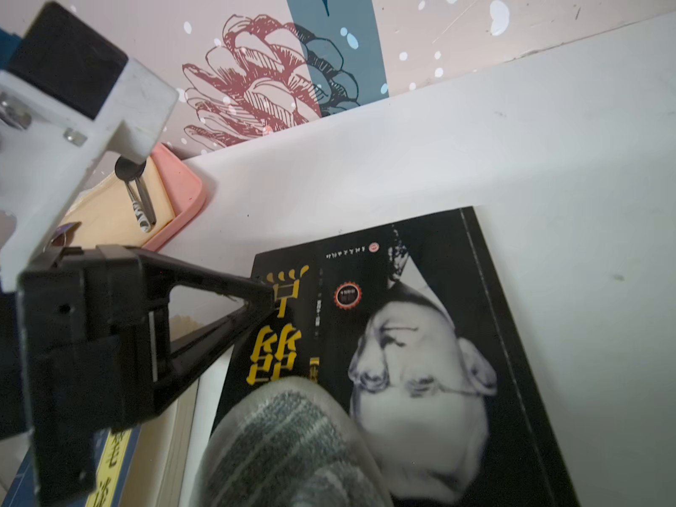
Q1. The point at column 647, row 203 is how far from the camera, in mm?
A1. 155

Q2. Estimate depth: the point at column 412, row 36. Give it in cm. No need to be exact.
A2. 28

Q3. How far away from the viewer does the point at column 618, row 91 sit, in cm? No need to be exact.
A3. 21

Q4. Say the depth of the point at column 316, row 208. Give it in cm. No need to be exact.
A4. 25

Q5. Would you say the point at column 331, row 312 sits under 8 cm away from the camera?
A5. no

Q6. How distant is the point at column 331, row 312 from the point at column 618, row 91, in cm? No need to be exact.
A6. 24

